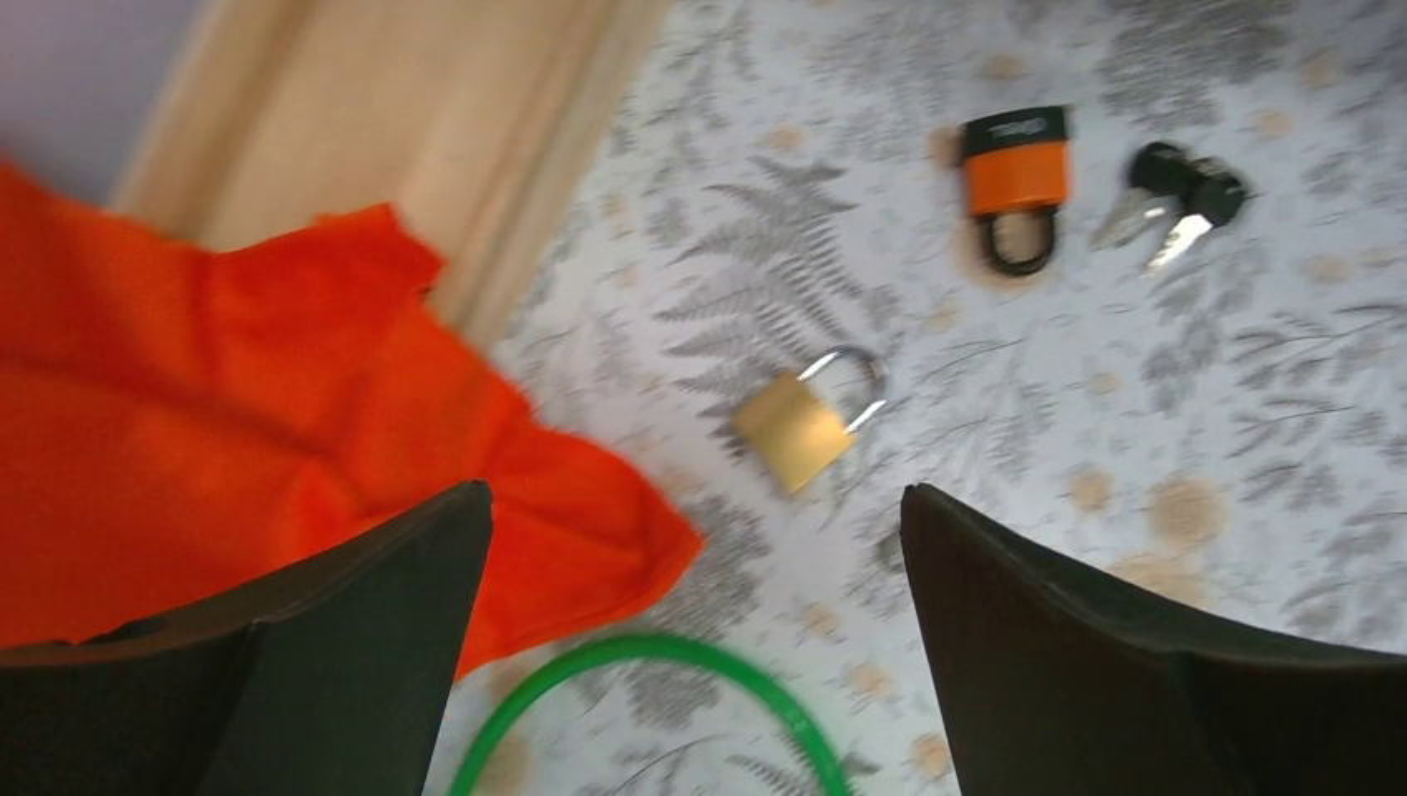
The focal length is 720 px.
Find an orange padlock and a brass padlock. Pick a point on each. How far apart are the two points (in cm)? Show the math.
Orange padlock: pixel (1012, 141), depth ≈ 31.4 cm
Brass padlock: pixel (788, 423), depth ≈ 33.3 cm
Gap across the image ≈ 15.9 cm
Depth gap = 33.3 - 31.4 = 1.9 cm
Distance = √(gap across the image² + depth gap²) = √(15.9² + 1.9²) = 16.0 cm
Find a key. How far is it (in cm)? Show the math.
Pixel: (1160, 169)
Opposite edges: (1126, 244), (1176, 144)
Apparent size = √((1176 - 1126)² + (244 - 144)²) = 112 px
True size ≈ 4.7 cm
Depth = focal length × true size / apparent size = 720 × 4.7 / 112 = 30.2 cm
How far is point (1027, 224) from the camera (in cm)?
33.1
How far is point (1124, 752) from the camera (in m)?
0.07
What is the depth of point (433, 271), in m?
0.39
